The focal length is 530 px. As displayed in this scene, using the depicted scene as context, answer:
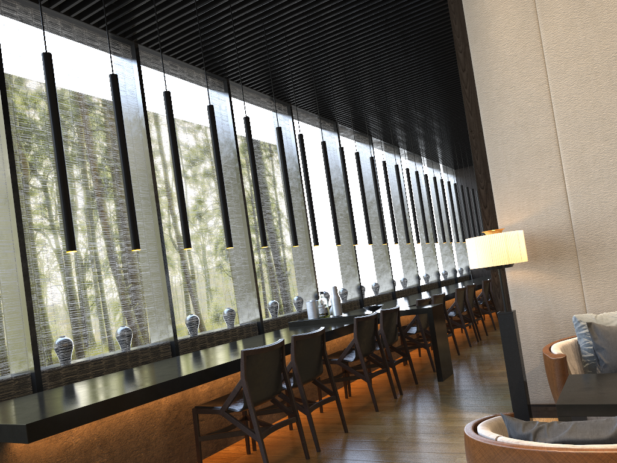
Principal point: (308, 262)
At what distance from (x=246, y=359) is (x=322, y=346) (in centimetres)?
98

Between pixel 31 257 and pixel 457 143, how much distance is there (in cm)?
1029

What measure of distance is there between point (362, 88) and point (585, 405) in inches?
259

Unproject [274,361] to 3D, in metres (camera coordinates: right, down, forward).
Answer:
(-0.23, 0.66, 3.57)

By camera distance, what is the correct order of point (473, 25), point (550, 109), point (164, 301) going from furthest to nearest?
1. point (164, 301)
2. point (473, 25)
3. point (550, 109)

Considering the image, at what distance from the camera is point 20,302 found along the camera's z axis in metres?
4.23

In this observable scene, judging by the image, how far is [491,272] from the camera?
3.90 meters

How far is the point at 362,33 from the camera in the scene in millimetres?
6127

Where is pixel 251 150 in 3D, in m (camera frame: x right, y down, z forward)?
(-0.54, -1.07, 5.08)

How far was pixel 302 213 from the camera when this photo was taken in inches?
320

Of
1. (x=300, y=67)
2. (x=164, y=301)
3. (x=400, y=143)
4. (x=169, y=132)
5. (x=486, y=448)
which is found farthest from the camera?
(x=400, y=143)

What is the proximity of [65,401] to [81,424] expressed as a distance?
36cm

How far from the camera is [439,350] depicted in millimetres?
5451

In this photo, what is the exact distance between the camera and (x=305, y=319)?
20.8ft

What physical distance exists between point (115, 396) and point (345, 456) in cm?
154

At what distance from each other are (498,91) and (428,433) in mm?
2503

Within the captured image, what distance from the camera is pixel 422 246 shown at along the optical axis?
12630 mm

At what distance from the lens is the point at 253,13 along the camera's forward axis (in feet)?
17.6

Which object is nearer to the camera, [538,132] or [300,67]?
[538,132]

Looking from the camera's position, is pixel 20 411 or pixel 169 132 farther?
pixel 169 132

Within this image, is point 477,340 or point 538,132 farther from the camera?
point 477,340

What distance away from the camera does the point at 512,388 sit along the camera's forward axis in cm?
355

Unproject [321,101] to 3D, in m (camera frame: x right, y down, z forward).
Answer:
(0.20, -2.51, 8.28)
